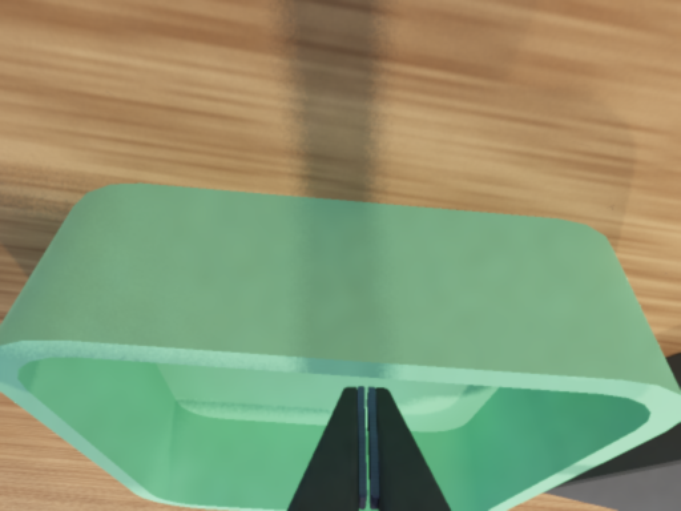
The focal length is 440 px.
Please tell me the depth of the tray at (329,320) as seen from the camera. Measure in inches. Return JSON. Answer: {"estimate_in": 2.9}
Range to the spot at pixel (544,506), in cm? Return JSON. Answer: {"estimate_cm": 32.4}
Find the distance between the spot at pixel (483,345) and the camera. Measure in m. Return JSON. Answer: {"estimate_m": 0.074}
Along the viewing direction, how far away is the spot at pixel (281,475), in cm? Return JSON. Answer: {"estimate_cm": 18.1}
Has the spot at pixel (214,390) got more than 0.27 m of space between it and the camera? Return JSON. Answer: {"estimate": false}
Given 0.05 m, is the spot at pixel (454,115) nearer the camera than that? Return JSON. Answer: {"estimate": false}
